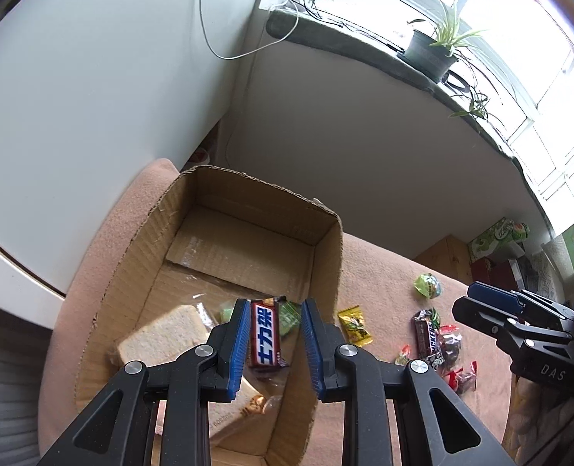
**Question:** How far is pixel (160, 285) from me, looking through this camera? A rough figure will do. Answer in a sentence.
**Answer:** Pixel (160, 285) sits 20 cm from the camera.

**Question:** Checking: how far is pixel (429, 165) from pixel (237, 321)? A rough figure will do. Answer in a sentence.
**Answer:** The actual distance between pixel (429, 165) and pixel (237, 321) is close to 75 cm.

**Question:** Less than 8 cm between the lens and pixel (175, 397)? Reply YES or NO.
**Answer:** YES

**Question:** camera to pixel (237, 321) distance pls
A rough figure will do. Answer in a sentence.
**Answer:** Relative to the camera, pixel (237, 321) sits at a depth of 10 cm.

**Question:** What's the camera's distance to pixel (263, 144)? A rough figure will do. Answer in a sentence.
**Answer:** The range from the camera to pixel (263, 144) is 70 cm.

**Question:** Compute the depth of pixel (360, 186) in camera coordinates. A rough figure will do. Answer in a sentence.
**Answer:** In this image, the depth of pixel (360, 186) is roughly 76 cm.

